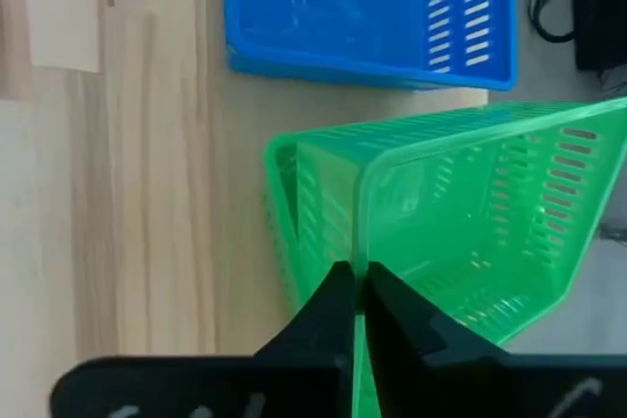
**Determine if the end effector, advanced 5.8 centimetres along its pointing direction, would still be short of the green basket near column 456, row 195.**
Yes.

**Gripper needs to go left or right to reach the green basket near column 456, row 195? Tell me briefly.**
The green basket near column 456, row 195? right.

